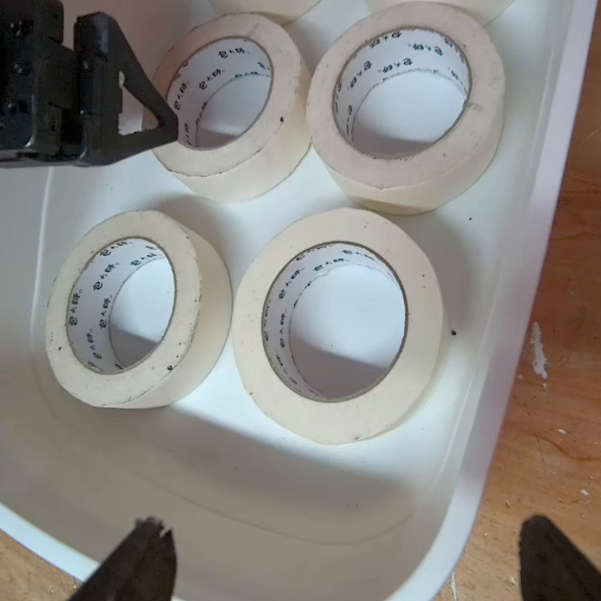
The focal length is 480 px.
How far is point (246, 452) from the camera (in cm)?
28.4
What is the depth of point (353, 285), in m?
0.295
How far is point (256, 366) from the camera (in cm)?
25.9
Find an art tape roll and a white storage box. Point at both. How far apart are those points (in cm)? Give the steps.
Art tape roll: at (133, 239), depth ≈ 30.8 cm
White storage box: at (320, 538), depth ≈ 24.8 cm
Difference across the image ≈ 19.0 cm
Depth difference = 30.8 − 24.8 = 6.0 cm
Distance = √(difference across the image² + depth difference²) = √(19.0² + 6.0²) = 19.9 cm
